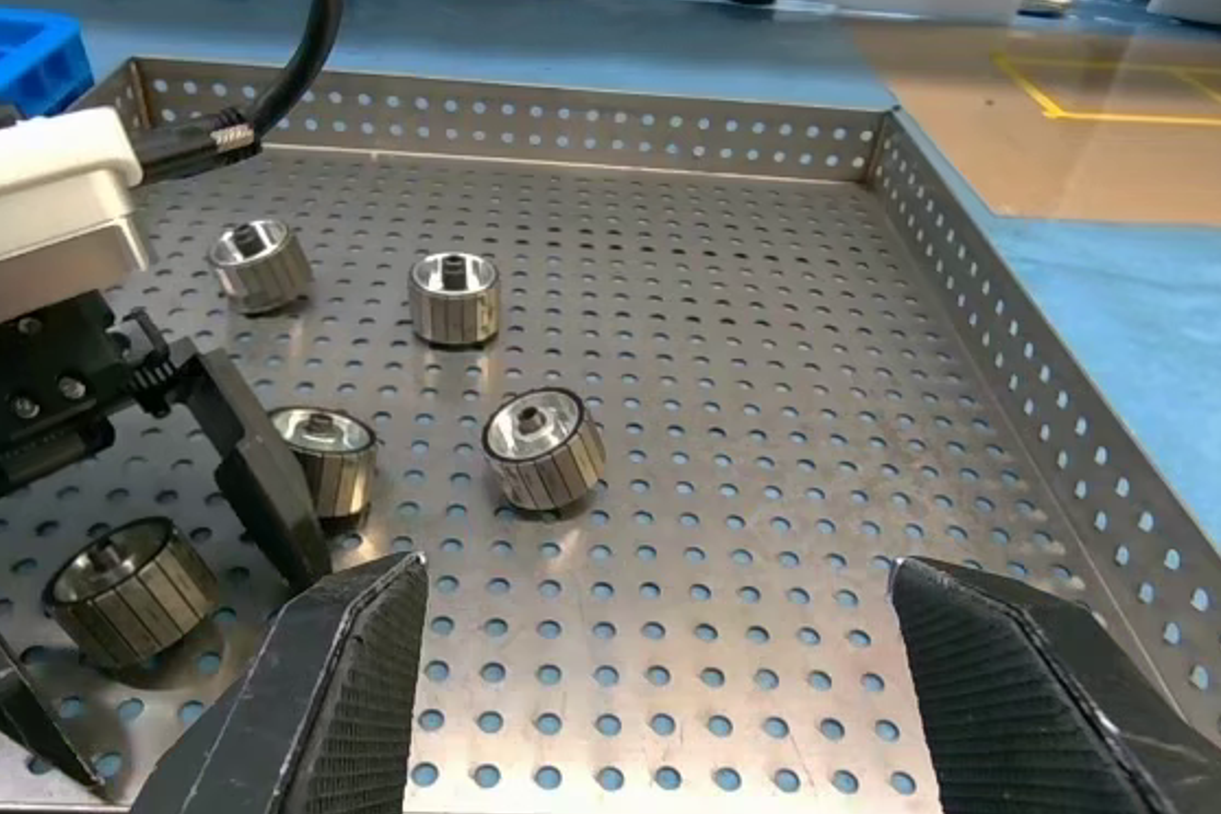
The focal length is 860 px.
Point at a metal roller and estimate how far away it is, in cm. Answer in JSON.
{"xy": [541, 438], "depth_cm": 26.5}
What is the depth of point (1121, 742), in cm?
6.3
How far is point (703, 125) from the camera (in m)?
0.465
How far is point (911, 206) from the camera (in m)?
0.428
